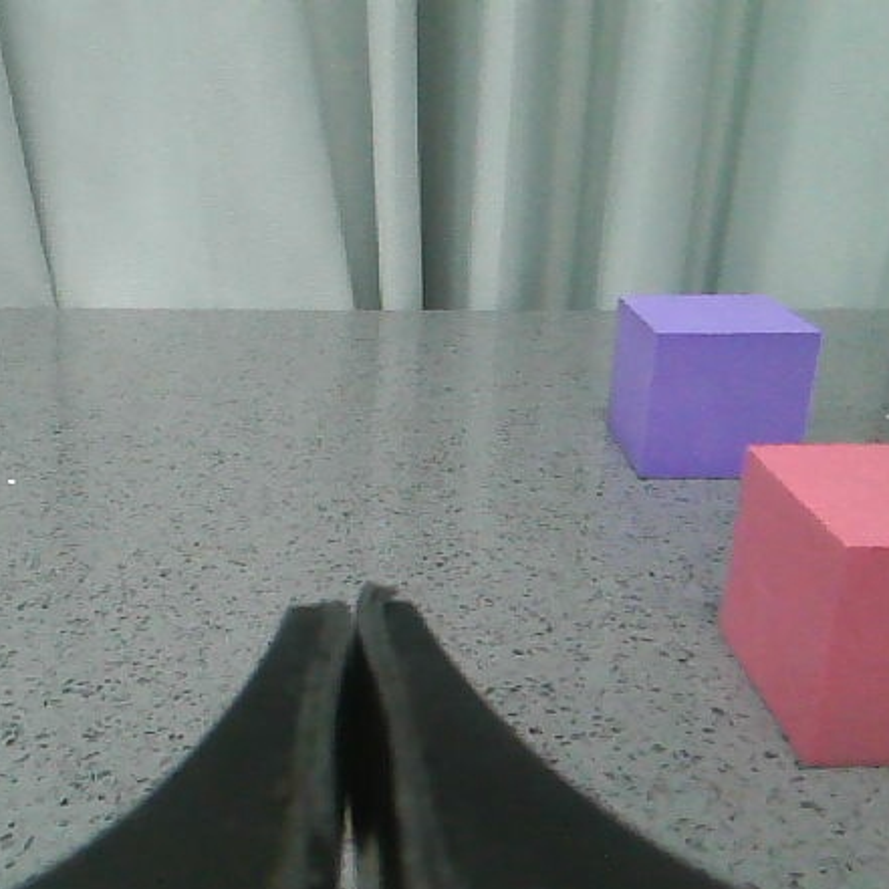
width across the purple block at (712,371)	80 millimeters
